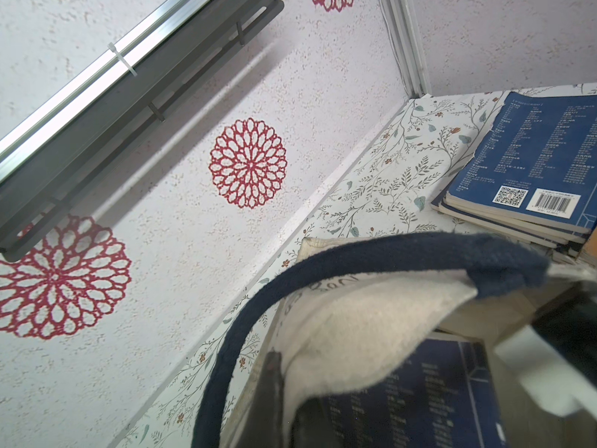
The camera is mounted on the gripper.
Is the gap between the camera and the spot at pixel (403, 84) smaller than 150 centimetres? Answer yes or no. Yes.
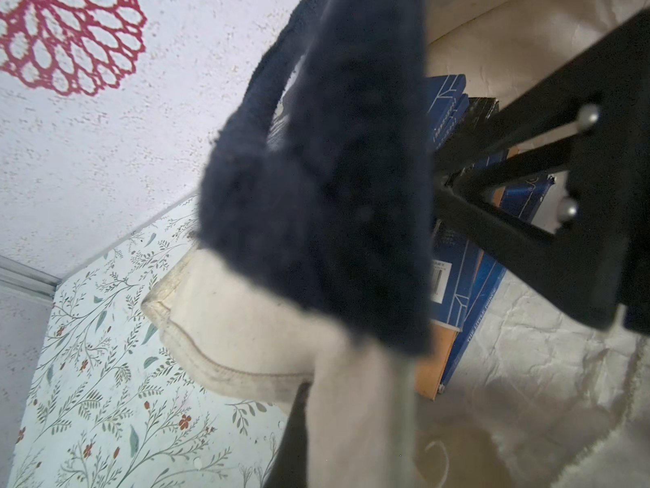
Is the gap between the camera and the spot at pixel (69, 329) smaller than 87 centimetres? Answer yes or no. Yes.
